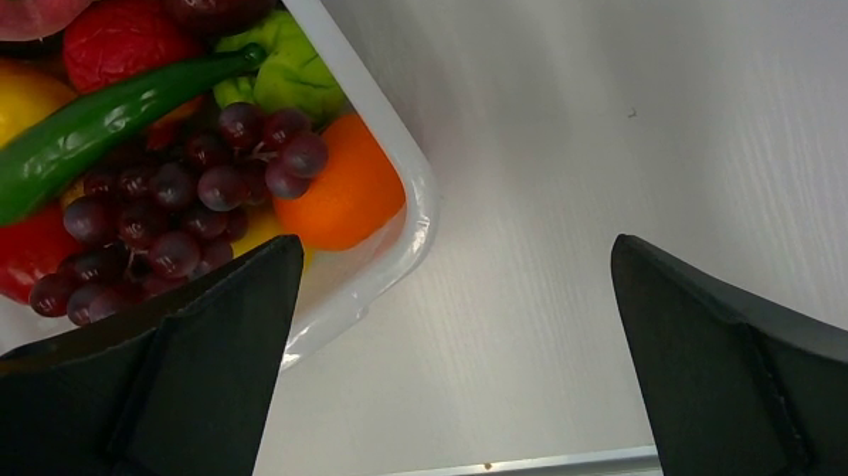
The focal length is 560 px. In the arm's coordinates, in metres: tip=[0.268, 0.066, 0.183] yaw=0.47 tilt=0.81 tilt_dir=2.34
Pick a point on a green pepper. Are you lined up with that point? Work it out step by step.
Green pepper: at (46, 157)
Spot straight below the gripper: (548, 181)
Error right in the image ≈ -0.204 m
Error up in the image ≈ 0.021 m
Image right, in the arm's axes = (cos(yaw), sin(yaw)) = (cos(0.47), sin(0.47)) = (0.892, 0.453)
Image up, in the arm's axes = (-sin(yaw), cos(yaw)) = (-0.453, 0.892)
Move = error right × image right + error up × image up = -0.204 × (0.892, 0.453) + 0.021 × (-0.453, 0.892) = (-0.191, -0.074) m
Target = tip + move = (0.268, 0.066) + (-0.191, -0.074) = (0.077, -0.008) m
Length of the move = √((-0.191)² + (-0.074)²) = 0.205 m
Lined up (within 0.02 m)? 0.205 ≥ 0.02, so no
